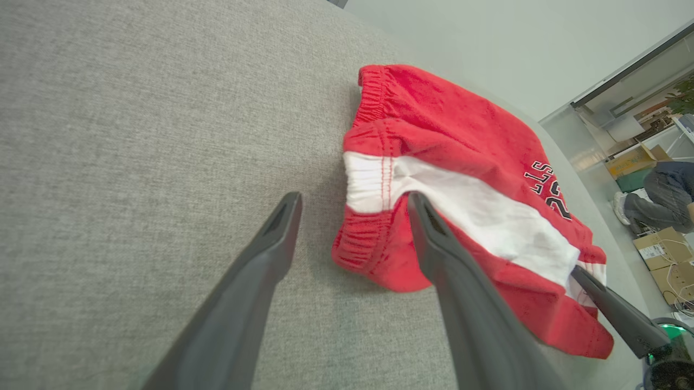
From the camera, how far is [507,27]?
68.7cm

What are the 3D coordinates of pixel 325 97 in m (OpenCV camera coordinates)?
(-0.017, -0.068, 0.201)

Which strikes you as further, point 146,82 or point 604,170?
point 604,170

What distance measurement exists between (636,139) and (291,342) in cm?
490.1

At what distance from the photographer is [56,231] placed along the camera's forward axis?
0.091m

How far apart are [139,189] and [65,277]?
0.040 meters

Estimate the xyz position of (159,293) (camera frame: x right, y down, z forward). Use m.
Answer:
(-0.074, 0.042, 0.100)

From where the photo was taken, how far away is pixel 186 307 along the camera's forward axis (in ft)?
0.338

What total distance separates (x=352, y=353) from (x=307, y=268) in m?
0.048

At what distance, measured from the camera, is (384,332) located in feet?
0.468

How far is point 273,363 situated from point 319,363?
22 mm

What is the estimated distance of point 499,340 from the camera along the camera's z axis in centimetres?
5.6

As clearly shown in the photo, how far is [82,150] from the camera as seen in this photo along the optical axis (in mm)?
106

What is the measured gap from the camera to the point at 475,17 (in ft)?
2.138

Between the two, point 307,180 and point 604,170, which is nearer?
point 307,180

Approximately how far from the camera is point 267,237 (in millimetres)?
80

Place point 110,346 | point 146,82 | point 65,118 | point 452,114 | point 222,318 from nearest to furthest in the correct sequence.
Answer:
point 222,318
point 110,346
point 65,118
point 146,82
point 452,114

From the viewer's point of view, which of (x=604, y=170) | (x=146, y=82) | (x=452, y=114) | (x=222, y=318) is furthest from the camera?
(x=604, y=170)

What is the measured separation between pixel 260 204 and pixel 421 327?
11.8cm

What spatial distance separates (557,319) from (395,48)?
12.97 inches

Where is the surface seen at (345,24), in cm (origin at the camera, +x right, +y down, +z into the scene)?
(-0.2, -18.1, 29.1)

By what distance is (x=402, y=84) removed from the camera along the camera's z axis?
21.1 centimetres

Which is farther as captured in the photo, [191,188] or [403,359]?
[403,359]
